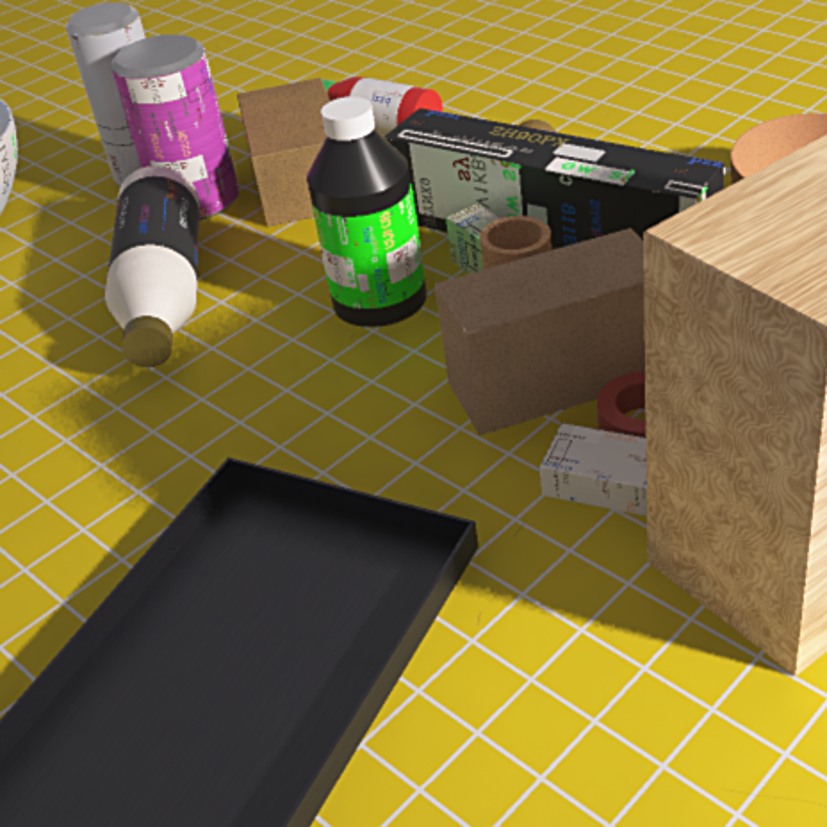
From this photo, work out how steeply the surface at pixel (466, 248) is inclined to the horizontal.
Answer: 90 deg.
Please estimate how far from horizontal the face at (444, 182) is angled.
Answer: 90 deg.
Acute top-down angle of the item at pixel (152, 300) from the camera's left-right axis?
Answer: 83 deg.
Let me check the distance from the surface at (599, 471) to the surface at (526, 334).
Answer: 8.8 centimetres.
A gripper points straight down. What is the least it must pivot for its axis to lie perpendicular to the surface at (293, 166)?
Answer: 90 deg.
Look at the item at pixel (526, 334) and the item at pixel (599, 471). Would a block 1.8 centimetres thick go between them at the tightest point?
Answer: Yes.
